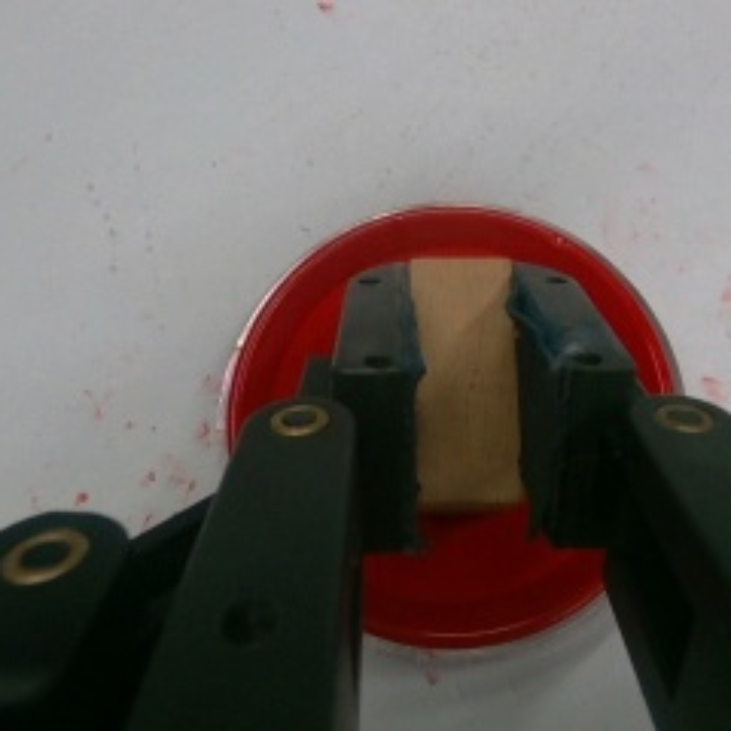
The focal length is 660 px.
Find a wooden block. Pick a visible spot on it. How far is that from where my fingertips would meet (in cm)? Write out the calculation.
Where the fingertips would meet: pixel (452, 337), depth ≈ 10.8 cm
Wooden block: pixel (464, 415), depth ≈ 10.0 cm
Ahead = object depth - fingertip depth = 10.0 - 10.8 = -0.8 cm
Right of the fingertips ≈ 0.1 cm
Down from the fingertips ≈ 1.2 cm
Distance = √(ahead² + right² + down²) = √((-0.8)² + 0.1² + 1.2²) = 1.4 cm
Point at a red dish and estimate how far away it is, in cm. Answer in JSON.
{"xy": [491, 586], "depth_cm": 10.6}
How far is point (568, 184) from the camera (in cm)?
13.7
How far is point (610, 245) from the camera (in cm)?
13.3
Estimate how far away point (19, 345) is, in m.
0.134
